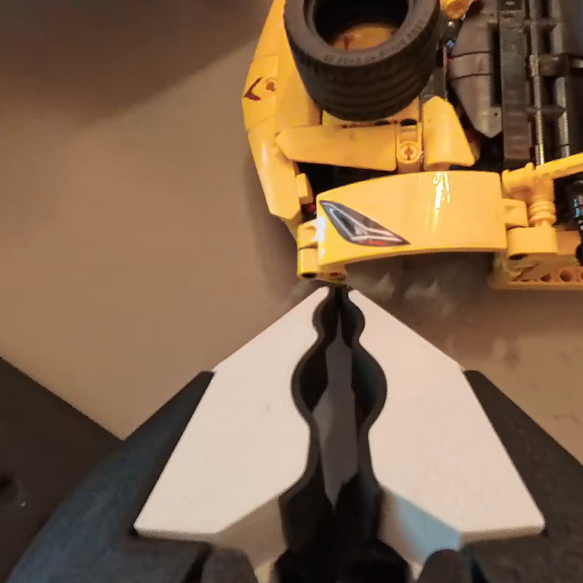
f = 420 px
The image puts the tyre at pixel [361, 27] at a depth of 136 mm.
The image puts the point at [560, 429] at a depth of 141 mm.
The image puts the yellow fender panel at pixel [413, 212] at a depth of 123 mm.
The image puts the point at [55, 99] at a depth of 200 mm.
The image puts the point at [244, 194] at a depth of 180 mm.
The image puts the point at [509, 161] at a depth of 125 mm.
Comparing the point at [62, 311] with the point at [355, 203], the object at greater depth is the point at [62, 311].
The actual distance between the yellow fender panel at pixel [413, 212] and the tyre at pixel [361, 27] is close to 59 mm.
